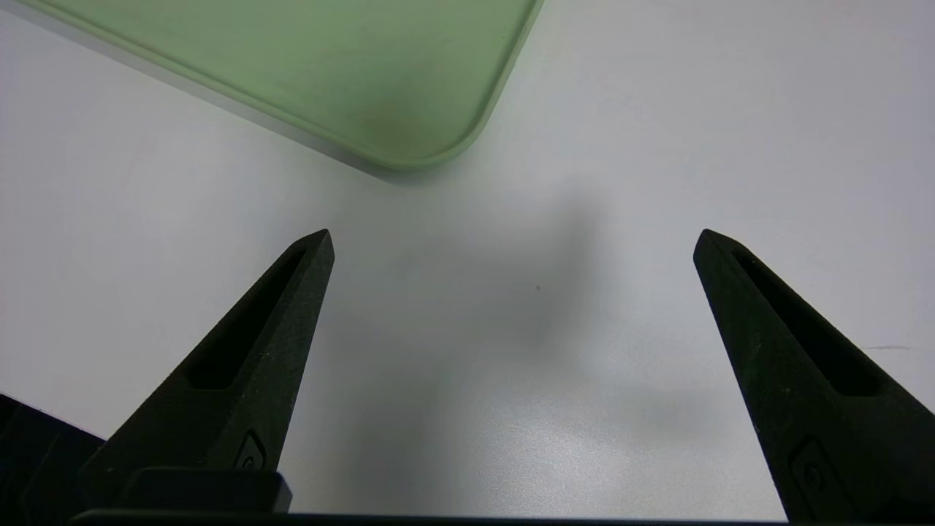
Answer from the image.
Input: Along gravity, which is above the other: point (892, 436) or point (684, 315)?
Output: Point (892, 436)
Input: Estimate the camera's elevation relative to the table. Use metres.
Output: 0.196 m
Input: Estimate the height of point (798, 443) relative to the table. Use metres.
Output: 0.121 m
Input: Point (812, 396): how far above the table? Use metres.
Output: 0.125 m
